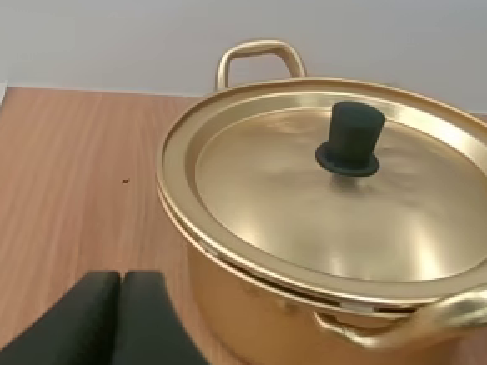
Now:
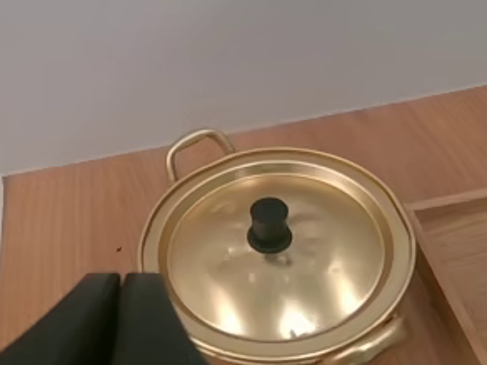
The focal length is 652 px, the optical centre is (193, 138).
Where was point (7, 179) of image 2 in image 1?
[12, 89]
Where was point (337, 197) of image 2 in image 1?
[443, 151]
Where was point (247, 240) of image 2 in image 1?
[315, 156]
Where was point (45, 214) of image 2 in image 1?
[46, 129]
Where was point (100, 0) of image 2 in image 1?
out of view
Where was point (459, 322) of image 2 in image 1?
out of view
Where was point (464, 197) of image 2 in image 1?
out of view
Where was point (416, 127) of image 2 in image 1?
out of view
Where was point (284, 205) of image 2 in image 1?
[379, 114]
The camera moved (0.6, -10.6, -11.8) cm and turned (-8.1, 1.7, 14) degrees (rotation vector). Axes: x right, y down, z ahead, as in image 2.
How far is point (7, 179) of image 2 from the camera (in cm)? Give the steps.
Match in image 1: (12, 89)
Lens distortion: small
Without the rotation = (12, 89) rotated by (8.1, -1.7, -14) degrees = (-30, 44)
Parallax in y = 44 - 179 = -135 px
Pixels from centre = 44 - 138 = -94 px
Depth = (focal length · move down - pixels from centre · move ahead) / parallax = (652 · (-10.6) - (-94) · (-11.8)) / (-135) = (-6911.2 - 1109.2) / (-135) = -8020.4 / (-135) = 59.4 cm
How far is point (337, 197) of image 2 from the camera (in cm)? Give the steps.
Match in image 1: (443, 151)
Lens distortion: small
Without the rotation = (443, 151) rotated by (8.1, -1.7, -14) degrees = (409, 1)
Parallax in y = 1 - 197 = -196 px
Pixels from centre = 1 - 138 = -137 px
Depth = (focal length · move down - pixels from centre · move ahead) / parallax = (652 · (-10.6) - (-137) · (-11.8)) / (-196) = (-6911.2 - 1616.6) / (-196) = -8527.8 / (-196) = 43.5 cm
